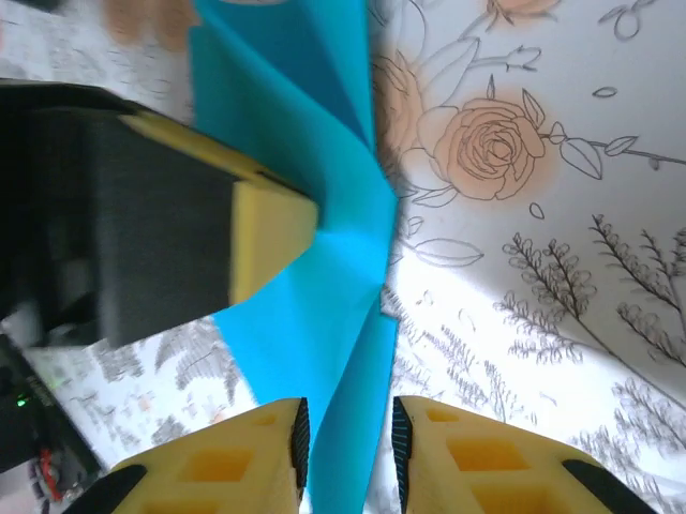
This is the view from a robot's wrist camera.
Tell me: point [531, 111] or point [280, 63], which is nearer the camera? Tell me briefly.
Pretty sure it's point [531, 111].
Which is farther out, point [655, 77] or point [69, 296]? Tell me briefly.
Point [69, 296] is deeper.
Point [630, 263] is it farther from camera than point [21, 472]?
Nope
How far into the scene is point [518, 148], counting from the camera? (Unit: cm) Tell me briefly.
Depth: 10.6 cm.
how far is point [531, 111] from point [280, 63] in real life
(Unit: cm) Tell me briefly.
About 8.0 cm apart.
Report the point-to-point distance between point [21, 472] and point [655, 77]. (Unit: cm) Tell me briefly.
That's roughly 61.1 cm.
